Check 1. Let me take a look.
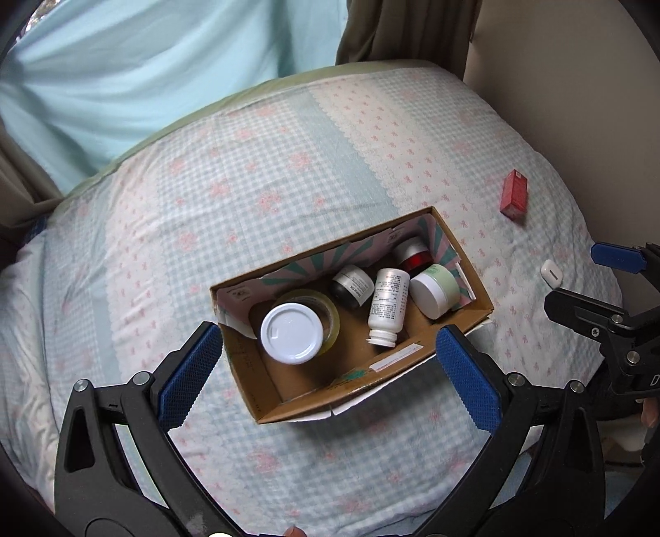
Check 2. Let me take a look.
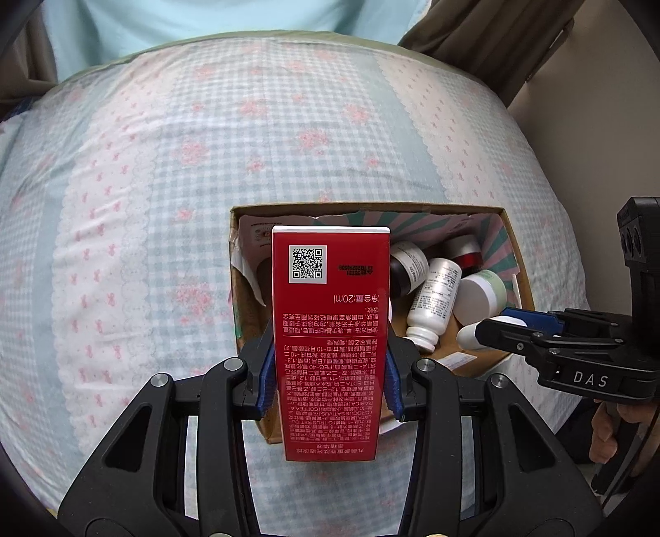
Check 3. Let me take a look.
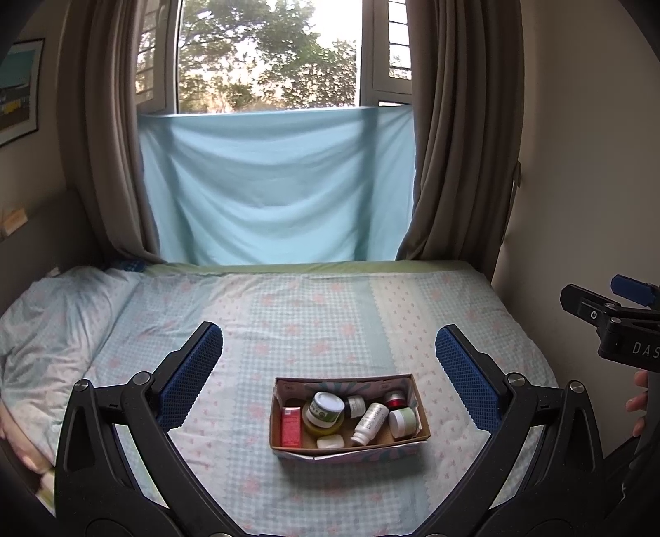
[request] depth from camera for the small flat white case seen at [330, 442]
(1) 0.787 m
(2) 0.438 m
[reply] 2
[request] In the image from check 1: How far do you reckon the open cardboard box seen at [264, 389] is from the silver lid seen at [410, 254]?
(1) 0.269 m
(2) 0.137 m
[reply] 1
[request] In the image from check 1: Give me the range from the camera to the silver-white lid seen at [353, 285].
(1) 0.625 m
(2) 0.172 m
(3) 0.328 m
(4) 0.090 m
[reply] 3
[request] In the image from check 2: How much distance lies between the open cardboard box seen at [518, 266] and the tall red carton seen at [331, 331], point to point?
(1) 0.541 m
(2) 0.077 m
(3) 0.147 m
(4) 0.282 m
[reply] 4
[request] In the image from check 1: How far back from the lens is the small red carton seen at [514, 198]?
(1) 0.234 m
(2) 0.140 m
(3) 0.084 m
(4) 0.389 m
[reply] 4
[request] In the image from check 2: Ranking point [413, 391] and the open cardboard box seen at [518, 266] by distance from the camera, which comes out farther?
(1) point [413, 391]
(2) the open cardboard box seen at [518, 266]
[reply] 2
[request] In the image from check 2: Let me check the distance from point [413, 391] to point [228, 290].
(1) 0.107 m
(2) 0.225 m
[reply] 2
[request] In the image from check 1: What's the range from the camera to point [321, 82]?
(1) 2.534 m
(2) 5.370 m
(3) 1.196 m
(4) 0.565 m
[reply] 4
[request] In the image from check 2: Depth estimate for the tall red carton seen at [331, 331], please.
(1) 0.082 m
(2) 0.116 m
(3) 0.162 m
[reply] 1
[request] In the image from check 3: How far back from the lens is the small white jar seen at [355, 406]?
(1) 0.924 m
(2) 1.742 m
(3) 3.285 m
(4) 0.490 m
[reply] 4
